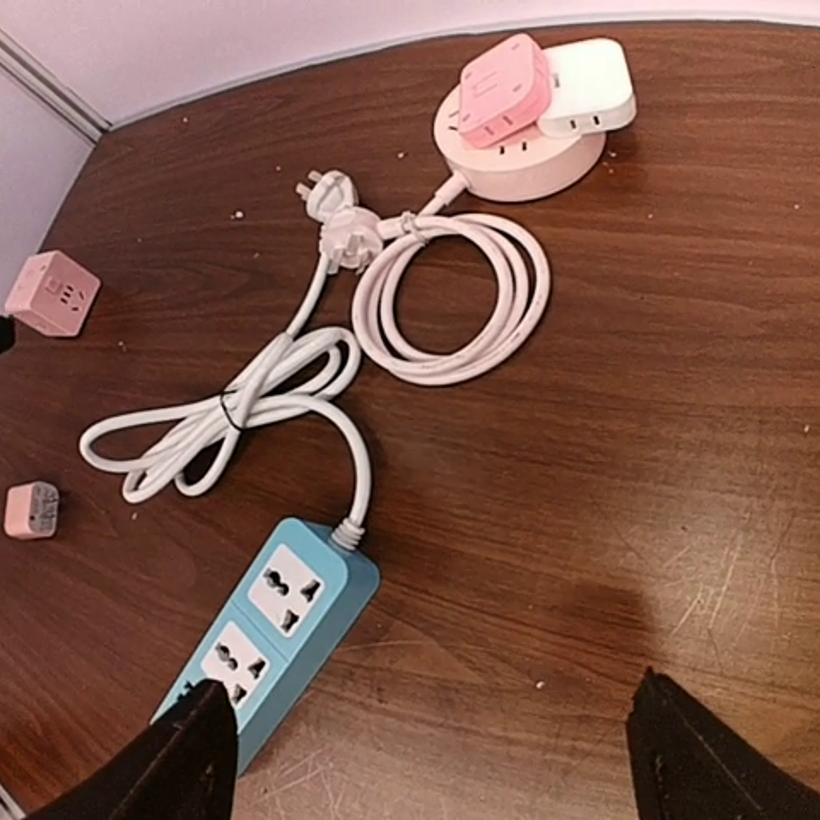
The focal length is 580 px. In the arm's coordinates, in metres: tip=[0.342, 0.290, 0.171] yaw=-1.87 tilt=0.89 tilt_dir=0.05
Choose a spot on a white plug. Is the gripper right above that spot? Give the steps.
White plug: at (591, 77)
Going straight down, the gripper lands at: (578, 666)
Error right in the image ≈ 0.057 m
Error up in the image ≈ 0.281 m
Image right, in the arm's axes = (cos(yaw), sin(yaw)) = (cos(-1.87), sin(-1.87)) = (-0.295, -0.956)
Image up, in the arm's axes = (-sin(yaw), cos(yaw)) = (0.956, -0.295)
Move = error right × image right + error up × image up = 0.057 × (-0.295, -0.956) + 0.281 × (0.956, -0.295) = (0.252, -0.137) m
Target = tip + move = (0.342, 0.290) + (0.252, -0.137) = (0.594, 0.153) m
Length of the move = √(0.252² + (-0.137)²) = 0.287 m
Lined up (within 0.02 m)? 0.287 ≥ 0.02, so no
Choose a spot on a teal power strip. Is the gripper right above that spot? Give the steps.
Teal power strip: at (303, 593)
Going straight down, the gripper lands at: (578, 666)
Error right in the image ≈ -0.119 m
Error up in the image ≈ 0.037 m
Image right, in the arm's axes = (cos(yaw), sin(yaw)) = (cos(-1.87), sin(-1.87)) = (-0.295, -0.956)
Image up, in the arm's axes = (-sin(yaw), cos(yaw)) = (0.956, -0.295)
Move = error right × image right + error up × image up = -0.119 × (-0.295, -0.956) + 0.037 × (0.956, -0.295) = (0.070, 0.103) m
Target = tip + move = (0.342, 0.290) + (0.070, 0.103) = (0.412, 0.393) m
Length of the move = √(0.070² + 0.103²) = 0.125 m
Lined up (within 0.02 m)? 0.125 ≥ 0.02, so no
